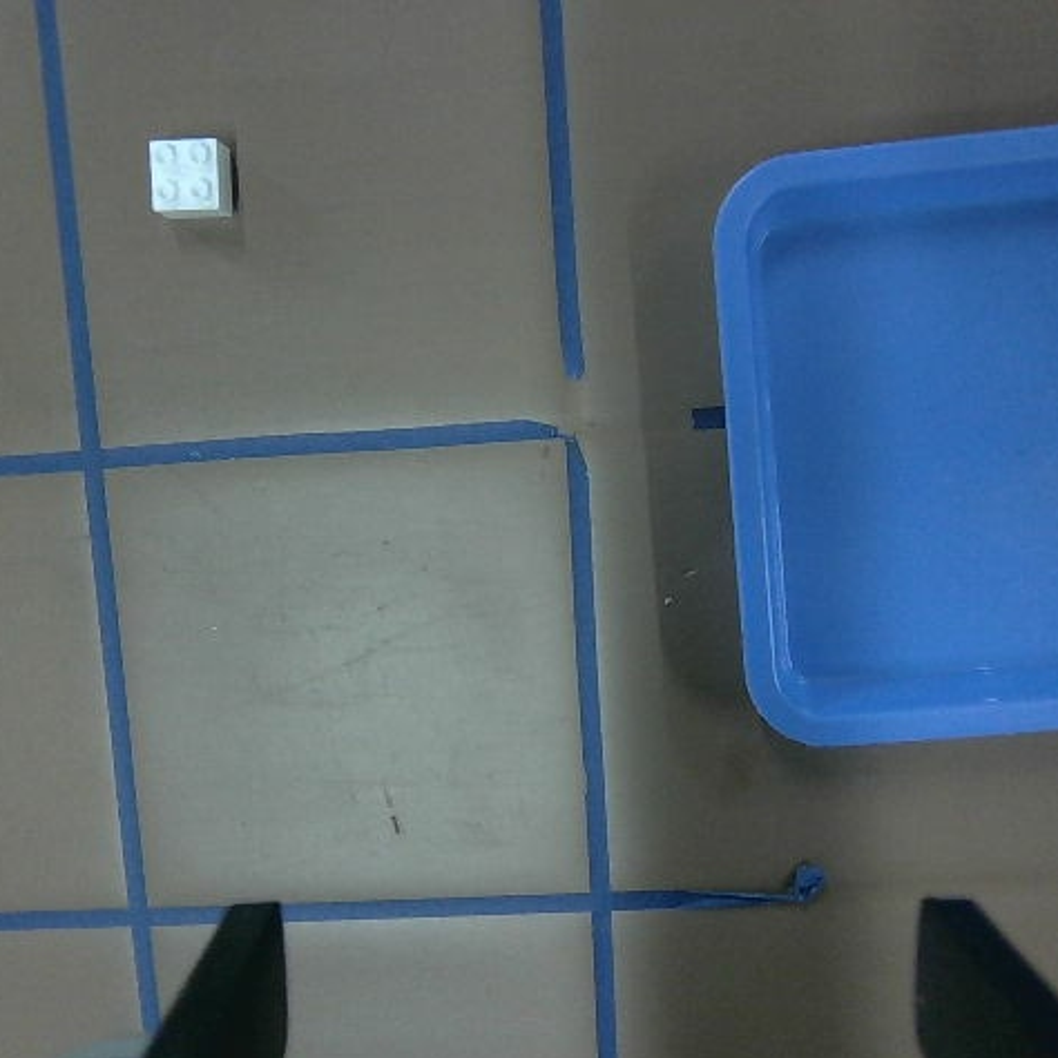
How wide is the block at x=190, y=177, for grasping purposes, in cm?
It's about 3.9 cm across.
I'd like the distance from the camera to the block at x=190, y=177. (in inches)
Roughly 19.0 in from the viewpoint.
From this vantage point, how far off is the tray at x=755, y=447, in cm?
The camera is 46.3 cm from the tray at x=755, y=447.
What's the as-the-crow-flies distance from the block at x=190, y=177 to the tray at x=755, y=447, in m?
Best guess: 0.290 m.
